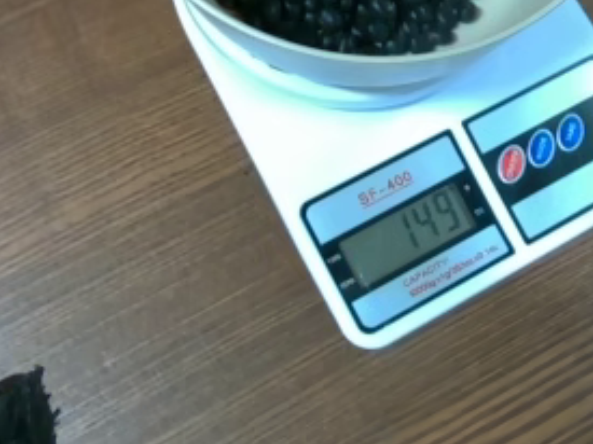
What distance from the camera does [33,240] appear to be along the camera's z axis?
0.965 feet

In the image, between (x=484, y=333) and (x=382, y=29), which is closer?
(x=382, y=29)

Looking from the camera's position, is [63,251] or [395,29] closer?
[395,29]

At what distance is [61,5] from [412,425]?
22.9 centimetres

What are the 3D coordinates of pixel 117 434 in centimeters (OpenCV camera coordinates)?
(-6.6, 7.9, 28.0)

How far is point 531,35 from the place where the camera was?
275mm

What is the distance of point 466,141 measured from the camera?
0.890ft

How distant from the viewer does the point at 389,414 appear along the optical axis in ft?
0.91

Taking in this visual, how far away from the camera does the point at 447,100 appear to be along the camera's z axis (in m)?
0.27

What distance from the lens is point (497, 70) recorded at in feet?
0.90

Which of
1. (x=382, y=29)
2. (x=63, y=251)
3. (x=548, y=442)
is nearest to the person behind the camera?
(x=382, y=29)

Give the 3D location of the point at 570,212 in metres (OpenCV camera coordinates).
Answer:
(0.110, -0.004, 0.270)

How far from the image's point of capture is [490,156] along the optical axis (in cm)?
27.1

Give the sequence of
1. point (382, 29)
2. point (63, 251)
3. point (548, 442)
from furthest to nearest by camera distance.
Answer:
point (63, 251)
point (548, 442)
point (382, 29)

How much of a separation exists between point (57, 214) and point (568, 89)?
21.3 centimetres

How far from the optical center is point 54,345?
0.29 m

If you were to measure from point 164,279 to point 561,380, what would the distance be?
164 mm

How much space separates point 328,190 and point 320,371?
0.07 meters

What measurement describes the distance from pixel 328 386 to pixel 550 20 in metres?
0.17

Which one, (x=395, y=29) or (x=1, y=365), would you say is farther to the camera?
(x=1, y=365)

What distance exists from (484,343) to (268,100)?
13.0 cm

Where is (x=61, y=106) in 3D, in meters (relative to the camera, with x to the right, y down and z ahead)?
(-0.096, -0.048, 0.303)

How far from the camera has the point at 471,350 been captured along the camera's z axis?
10.99 inches
